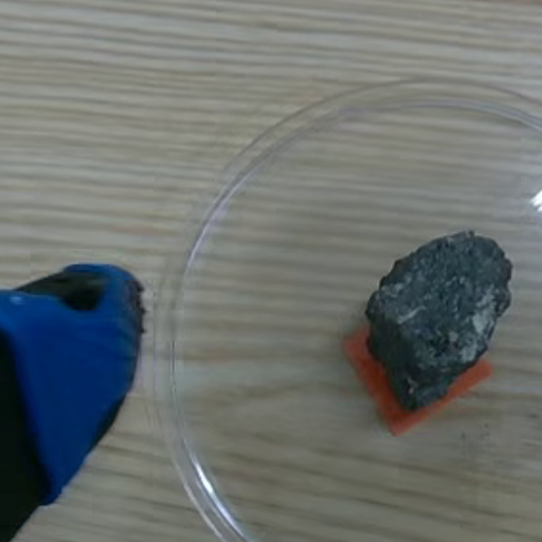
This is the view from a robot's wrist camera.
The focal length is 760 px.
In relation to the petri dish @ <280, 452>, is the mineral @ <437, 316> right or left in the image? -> Right
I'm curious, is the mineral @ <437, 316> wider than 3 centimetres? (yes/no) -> No
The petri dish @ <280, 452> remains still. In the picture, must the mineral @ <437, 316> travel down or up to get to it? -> Down
